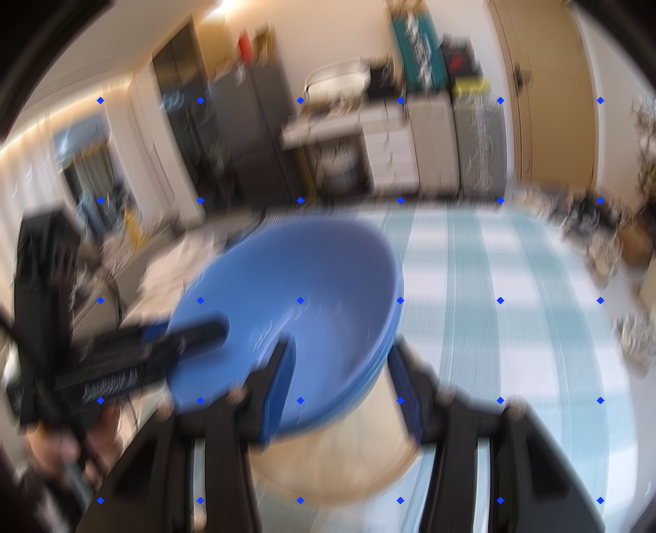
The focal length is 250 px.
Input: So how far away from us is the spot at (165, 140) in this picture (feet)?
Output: approx. 7.6 feet
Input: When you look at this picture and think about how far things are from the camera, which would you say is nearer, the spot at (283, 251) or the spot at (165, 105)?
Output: the spot at (283, 251)
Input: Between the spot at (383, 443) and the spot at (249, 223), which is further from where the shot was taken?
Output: the spot at (249, 223)
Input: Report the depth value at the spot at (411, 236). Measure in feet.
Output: approx. 1.8 feet
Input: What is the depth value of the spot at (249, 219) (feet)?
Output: approx. 8.5 feet
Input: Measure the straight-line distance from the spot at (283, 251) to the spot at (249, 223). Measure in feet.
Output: approx. 8.2 feet
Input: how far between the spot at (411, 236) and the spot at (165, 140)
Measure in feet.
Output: approx. 11.5 feet
